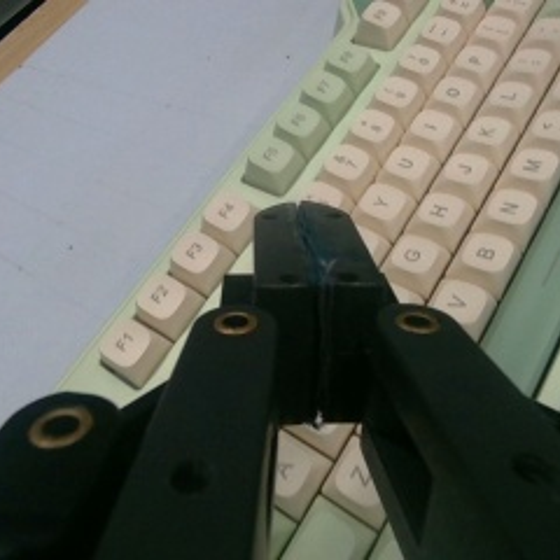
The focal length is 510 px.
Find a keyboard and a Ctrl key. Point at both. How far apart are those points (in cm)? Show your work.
Keyboard: pixel (488, 122), depth ~ 17.9 cm
Ctrl key: pixel (134, 348), depth ~ 16.1 cm
Gap across the image ~ 14.3 cm
Depth gap = 17.9 - 16.1 = 1.8 cm
Straight-line distance = sqrt(gap across the image**2 + depth gap**2) = sqrt(14.3**2 + 1.8**2) = 14.4 cm
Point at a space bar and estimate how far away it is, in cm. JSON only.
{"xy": [523, 334], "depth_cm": 14.0}
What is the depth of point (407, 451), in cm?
7.8
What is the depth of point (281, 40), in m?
0.290
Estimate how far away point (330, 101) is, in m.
0.196
